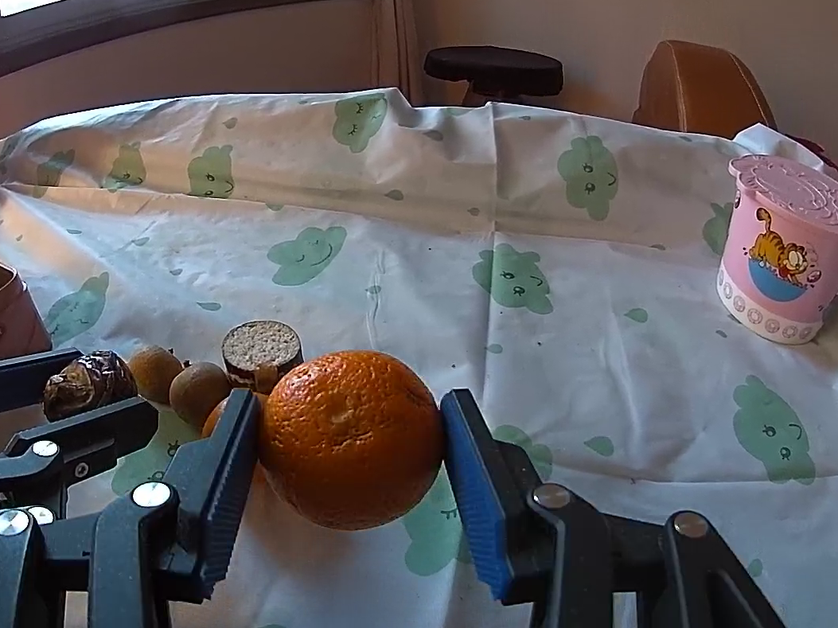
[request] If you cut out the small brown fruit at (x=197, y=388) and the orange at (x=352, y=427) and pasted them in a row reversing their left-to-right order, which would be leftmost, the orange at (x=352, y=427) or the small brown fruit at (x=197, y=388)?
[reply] the orange
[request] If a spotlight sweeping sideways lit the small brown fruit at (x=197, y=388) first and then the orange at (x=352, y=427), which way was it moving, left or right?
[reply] right
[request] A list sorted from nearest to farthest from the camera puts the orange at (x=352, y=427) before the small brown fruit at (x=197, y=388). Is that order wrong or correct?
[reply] correct
